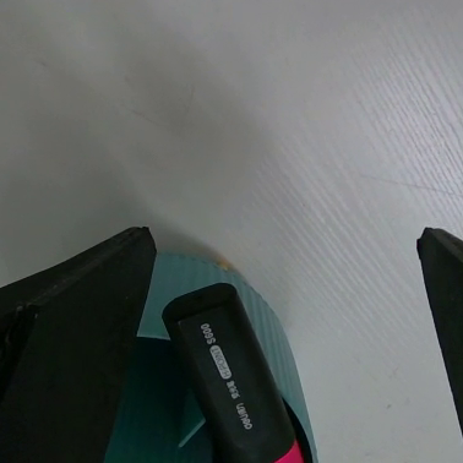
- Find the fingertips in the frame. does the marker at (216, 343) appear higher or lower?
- Lower
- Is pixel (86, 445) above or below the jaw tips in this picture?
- Below
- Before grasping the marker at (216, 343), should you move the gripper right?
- No
